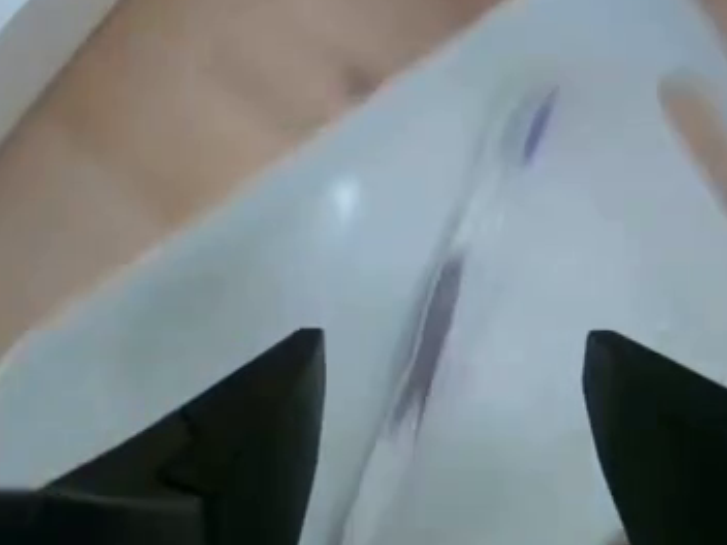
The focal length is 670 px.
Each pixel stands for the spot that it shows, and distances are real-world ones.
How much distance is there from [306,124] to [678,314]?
154 mm

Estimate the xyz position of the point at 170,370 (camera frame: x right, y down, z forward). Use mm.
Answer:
(-62, 31, 221)

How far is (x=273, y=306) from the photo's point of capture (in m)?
0.225

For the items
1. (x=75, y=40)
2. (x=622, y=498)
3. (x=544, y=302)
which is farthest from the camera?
(x=544, y=302)

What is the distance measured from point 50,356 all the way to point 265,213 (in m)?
0.080

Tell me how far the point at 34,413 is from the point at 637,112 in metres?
0.233

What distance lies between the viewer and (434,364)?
0.230m

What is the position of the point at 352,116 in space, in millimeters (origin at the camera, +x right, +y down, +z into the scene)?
(-4, -54, 230)

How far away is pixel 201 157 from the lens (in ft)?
0.729

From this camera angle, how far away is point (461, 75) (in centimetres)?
23.3

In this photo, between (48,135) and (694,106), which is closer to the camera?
(48,135)

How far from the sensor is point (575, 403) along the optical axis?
0.241 metres

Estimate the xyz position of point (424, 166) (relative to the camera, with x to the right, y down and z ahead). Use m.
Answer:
(0.021, -0.037, 0.230)

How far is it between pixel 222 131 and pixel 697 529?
7.37 inches

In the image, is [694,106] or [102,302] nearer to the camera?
[102,302]

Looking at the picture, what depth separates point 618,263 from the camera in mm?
242

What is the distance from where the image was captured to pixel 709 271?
0.822 ft

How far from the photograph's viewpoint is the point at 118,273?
0.218 metres

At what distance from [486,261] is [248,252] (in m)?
0.081

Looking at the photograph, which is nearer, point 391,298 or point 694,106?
point 391,298

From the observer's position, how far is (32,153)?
21.4cm

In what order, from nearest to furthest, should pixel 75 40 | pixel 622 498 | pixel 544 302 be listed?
pixel 622 498 < pixel 75 40 < pixel 544 302

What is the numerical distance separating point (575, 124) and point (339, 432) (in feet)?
0.452
